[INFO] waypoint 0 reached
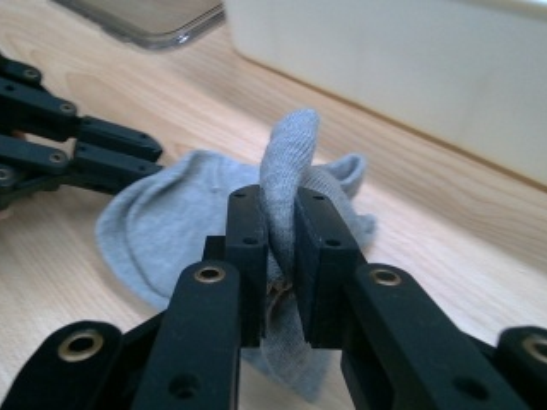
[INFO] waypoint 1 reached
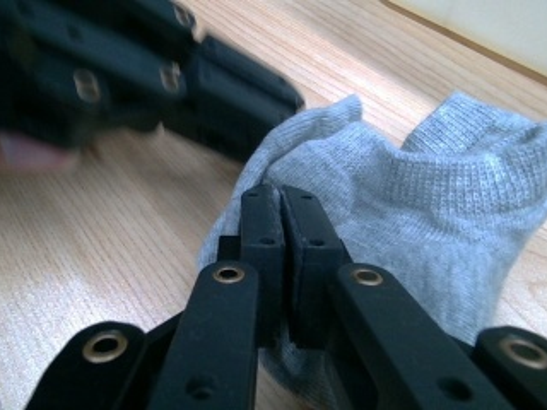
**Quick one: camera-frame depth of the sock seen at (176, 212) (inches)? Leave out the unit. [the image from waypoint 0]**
7

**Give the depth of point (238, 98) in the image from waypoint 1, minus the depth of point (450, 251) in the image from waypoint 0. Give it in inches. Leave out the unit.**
-2

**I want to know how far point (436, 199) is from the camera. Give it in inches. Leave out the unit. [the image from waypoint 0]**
7

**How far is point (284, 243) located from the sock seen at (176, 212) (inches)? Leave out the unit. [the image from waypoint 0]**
3

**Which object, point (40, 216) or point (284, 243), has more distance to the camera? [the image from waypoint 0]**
point (40, 216)

